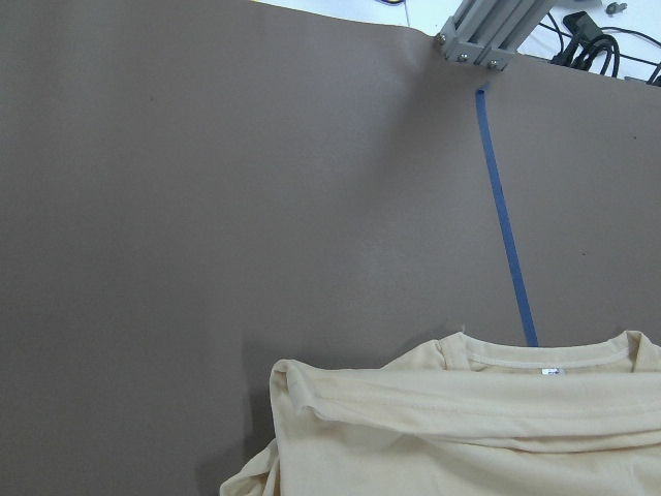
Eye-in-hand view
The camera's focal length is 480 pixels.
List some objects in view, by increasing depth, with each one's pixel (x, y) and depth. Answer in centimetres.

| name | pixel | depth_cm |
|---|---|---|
| cream shirt | [459, 413] | 31.5 |
| aluminum profile frame | [488, 33] | 41.8 |

